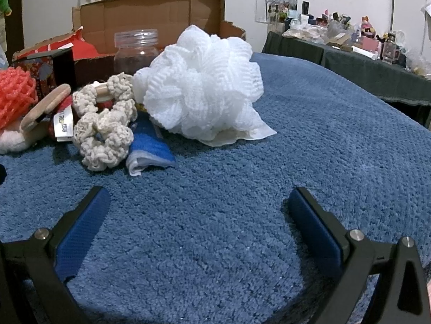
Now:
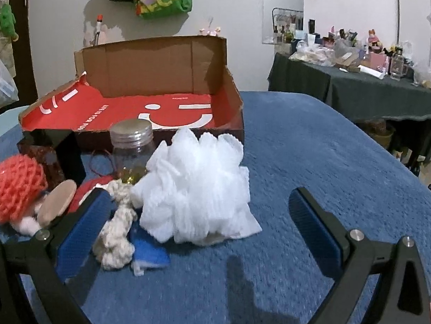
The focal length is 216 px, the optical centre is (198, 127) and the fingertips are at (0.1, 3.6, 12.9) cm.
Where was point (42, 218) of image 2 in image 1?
[26, 118]
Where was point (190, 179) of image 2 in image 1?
[202, 56]
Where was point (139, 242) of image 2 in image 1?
[138, 135]
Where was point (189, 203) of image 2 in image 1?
[201, 80]
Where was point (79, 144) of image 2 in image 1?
[73, 78]
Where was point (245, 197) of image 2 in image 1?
[259, 86]
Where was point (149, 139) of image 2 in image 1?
[153, 43]
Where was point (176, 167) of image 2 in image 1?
[187, 47]
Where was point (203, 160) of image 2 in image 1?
[215, 44]
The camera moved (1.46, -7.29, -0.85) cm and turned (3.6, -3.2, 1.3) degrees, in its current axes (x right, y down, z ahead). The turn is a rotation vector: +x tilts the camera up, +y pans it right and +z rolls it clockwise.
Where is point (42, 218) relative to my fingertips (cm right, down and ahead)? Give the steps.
Same point in image 1: (26, 118)
Lens distortion: too large to triangulate
Depth ~ 13.6 cm
Right of the camera ~ -13.4 cm
Down from the camera ~ 7.7 cm
Offset = (right, down, depth) - fingertips = (-13.4, 7.7, 13.6) - (0.1, 3.6, 12.9) = (-13.5, 4.1, 0.7) cm
Between the fingers? no
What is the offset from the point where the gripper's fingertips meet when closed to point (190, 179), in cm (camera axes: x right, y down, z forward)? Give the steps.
Same point in image 1: (202, 56)
Lens distortion: small
Corrected for the turn = (202, 56) rotated by (-3.6, 3.2, -1.3) degrees = (212, 70)
Parallax in y = 70 - 179 = -109 px
Pixels from centre = 70 - 127 = -57 px
Depth = (focal length * move down - pixels from centre * move ahead) / parallax = (216 * (-7.29) - (-57) * (-0.85)) / (-109) = (-1574.64 - 48.45) / (-109) = -1623.09 / (-109) = 14.9 cm
Right of the camera = (x - centre x) * depth / focal length = (190 - 198) * 14.9 / 216 = -0.6 cm
Down from the camera = (y - centre y) * depth / focal length = (179 - 127) * 14.9 / 216 = 3.6 cm
Offset = (right, down, depth) - fingertips = (-0.6, 3.6, 14.9) - (0.1, 3.6, 12.9) = (-0.7, 0.0, 2.0) cm
Between the fingers? no
